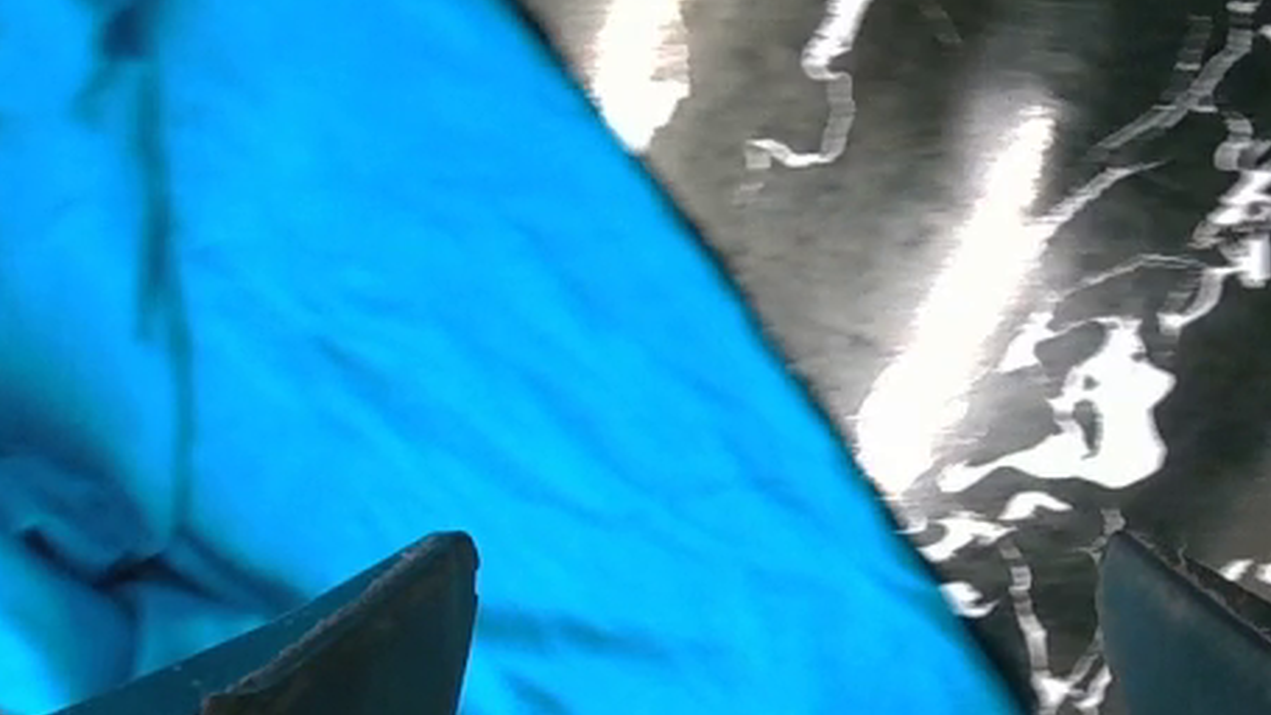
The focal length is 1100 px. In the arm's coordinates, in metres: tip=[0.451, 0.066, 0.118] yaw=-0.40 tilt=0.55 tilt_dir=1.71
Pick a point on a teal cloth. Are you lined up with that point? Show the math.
Teal cloth: at (297, 283)
Where the gripper would land: (935, 318)
Error right in the picture ≈ -0.175 m
Error up in the picture ≈ -0.007 m (measured in the arm's xy plane; from this camera angle, the point appears above the landing spot)
Picture right, in the arm's axes = (cos(yaw), sin(yaw)) = (cos(-0.40), sin(-0.40)) = (0.921, -0.389)
Picture up, in the arm's axes = (-sin(yaw), cos(yaw)) = (0.389, 0.921)
Move = error right × picture right + error up × picture up = -0.175 × (0.921, -0.389) + (-0.007) × (0.389, 0.921) = (-0.164, 0.062) m
Target = tip + move = (0.451, 0.066) + (-0.164, 0.062) = (0.287, 0.128) m
Length of the move = √((-0.164)² + 0.062²) = 0.175 m
Lined up (within 0.02 m)? 0.175 ≥ 0.02, so no
